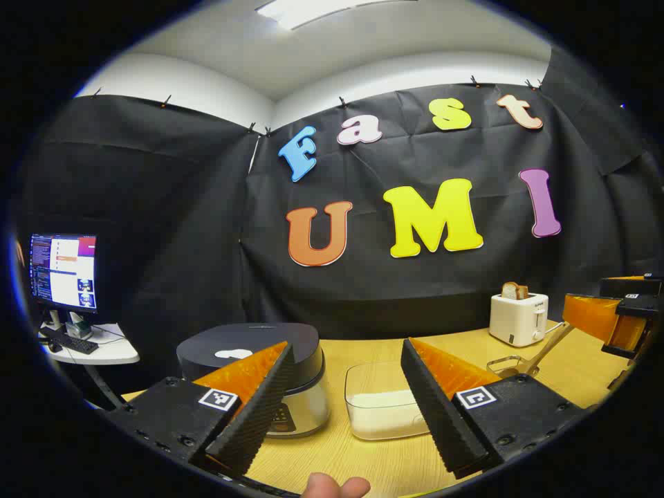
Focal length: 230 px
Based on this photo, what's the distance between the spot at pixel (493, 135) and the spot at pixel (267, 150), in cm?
119.2 centimetres
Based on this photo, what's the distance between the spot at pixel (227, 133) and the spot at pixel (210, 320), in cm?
114.2 centimetres
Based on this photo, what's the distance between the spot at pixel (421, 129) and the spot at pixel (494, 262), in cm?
66.2 centimetres
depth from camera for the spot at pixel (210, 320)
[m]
0.861 metres
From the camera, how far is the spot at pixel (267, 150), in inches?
46.0 inches
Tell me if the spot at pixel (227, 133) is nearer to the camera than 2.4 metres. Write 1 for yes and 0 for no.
1
